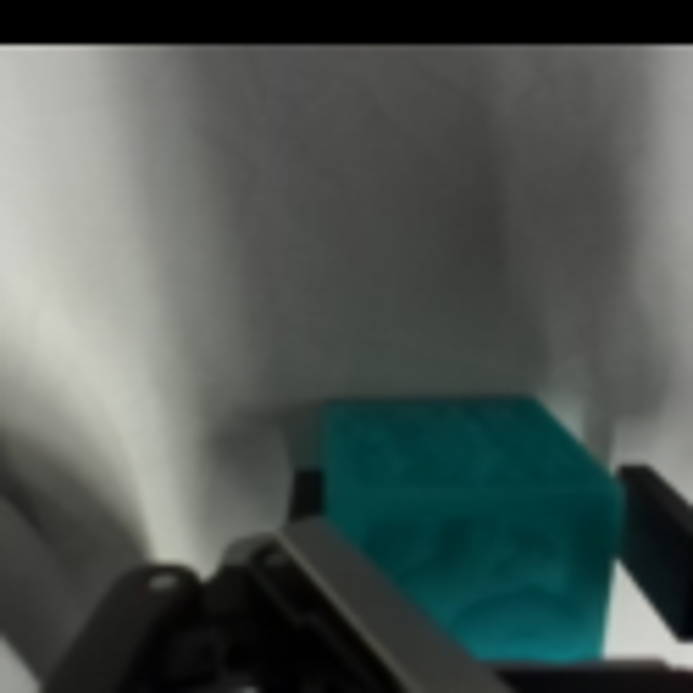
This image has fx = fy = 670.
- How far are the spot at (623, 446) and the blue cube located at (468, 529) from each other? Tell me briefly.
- Approximately 6.9 centimeters.
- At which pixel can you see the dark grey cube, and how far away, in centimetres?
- This image doesn't seem to have a dark grey cube in it.
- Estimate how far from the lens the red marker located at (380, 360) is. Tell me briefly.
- No red marker in view, so I can't say.
